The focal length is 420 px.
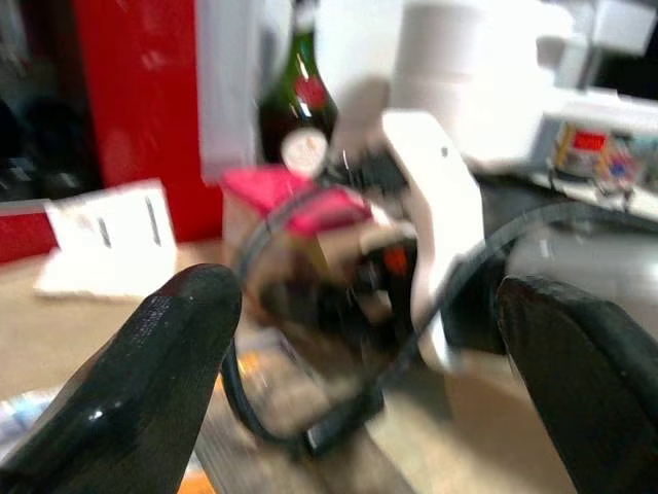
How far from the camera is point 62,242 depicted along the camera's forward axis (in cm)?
27.0

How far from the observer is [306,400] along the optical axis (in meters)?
0.19

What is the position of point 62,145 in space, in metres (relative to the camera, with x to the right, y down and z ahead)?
(-0.200, -0.075, 0.311)

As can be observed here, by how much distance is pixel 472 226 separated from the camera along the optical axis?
0.573 ft

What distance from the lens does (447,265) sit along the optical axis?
0.548 feet

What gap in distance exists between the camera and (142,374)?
59 millimetres

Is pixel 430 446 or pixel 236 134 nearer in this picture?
pixel 430 446

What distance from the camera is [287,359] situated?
0.701 feet

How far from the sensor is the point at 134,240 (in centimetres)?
29.4

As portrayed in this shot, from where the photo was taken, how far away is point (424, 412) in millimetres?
194

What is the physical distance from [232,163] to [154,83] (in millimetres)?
79

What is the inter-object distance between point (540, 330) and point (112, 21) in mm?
280

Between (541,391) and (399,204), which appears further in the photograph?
(399,204)

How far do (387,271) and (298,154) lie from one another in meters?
0.30

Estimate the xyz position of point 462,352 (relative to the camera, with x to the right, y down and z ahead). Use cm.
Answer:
(5.5, 4.5, 17.7)

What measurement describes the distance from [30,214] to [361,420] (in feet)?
0.78

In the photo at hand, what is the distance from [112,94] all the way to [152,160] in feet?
0.16

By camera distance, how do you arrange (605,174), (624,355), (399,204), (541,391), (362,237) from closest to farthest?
(624,355)
(541,391)
(399,204)
(362,237)
(605,174)

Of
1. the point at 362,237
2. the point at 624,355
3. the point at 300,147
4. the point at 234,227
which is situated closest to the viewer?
the point at 624,355

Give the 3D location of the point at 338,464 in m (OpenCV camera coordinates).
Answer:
(0.003, 0.084, 0.162)

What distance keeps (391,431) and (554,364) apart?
0.390 feet

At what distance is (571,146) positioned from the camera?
0.60 metres

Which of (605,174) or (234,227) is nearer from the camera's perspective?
(234,227)
